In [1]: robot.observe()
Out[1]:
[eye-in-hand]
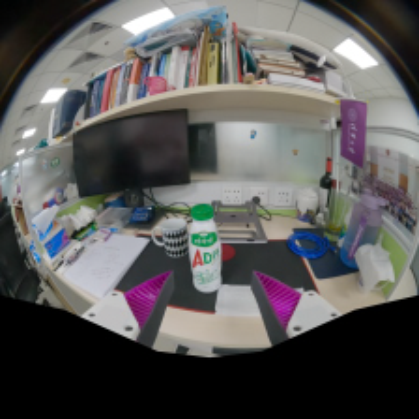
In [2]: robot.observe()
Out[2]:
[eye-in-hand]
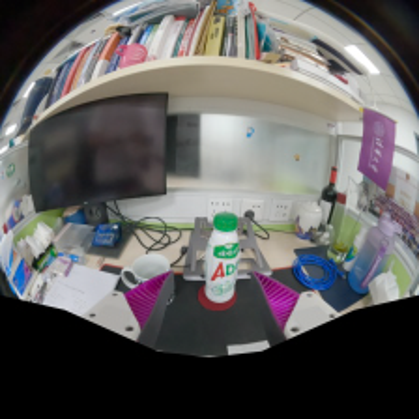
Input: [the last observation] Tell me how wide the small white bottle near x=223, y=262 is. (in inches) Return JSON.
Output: {"estimate_in": 2.3}
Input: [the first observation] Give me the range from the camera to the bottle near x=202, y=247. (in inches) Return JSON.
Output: {"estimate_in": 11.6}
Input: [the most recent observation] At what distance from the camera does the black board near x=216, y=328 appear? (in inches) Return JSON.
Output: {"estimate_in": 10.3}
